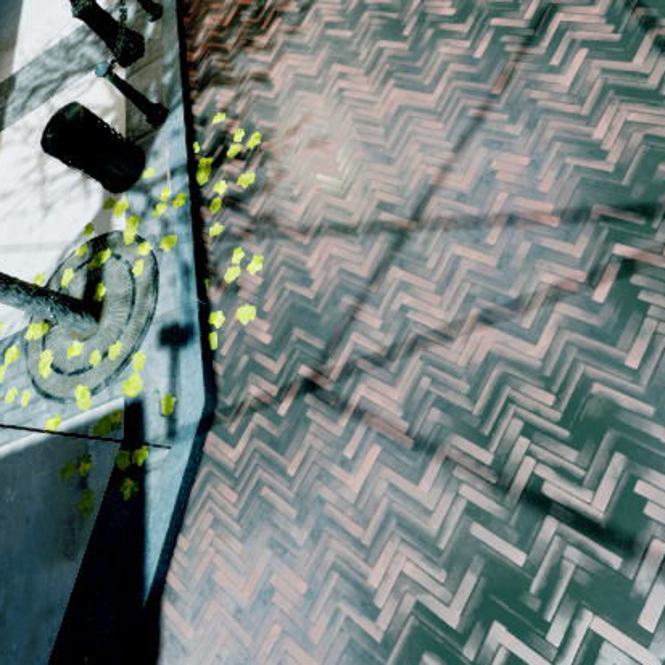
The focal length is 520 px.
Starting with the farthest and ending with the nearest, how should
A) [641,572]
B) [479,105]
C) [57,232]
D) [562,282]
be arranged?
[57,232] > [479,105] > [562,282] > [641,572]

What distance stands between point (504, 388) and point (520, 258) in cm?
96

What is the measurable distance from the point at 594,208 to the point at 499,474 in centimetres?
195

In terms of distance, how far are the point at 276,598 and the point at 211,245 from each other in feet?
10.4

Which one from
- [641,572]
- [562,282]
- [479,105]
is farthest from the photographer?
[479,105]

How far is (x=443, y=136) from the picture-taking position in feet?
14.0

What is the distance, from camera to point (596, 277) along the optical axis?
339 cm

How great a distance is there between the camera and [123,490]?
14.9 feet

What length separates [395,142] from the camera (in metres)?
4.49

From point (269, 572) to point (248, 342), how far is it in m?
1.80

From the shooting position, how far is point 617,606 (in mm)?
2907

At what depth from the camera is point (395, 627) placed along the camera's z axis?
3.42 meters

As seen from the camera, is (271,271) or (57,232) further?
(57,232)

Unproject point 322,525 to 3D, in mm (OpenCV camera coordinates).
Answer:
(-61, 1354, 3829)

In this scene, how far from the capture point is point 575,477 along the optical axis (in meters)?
3.15

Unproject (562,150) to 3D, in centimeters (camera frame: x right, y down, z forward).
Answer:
(175, -139, 373)

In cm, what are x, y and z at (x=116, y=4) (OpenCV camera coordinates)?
(-324, -495, 744)

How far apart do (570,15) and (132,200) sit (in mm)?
4737

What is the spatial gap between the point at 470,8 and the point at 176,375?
4340 millimetres

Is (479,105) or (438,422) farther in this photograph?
(479,105)

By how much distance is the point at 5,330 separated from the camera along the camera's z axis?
20.1 ft

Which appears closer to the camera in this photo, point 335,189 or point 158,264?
point 335,189

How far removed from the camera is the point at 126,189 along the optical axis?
19.0 ft
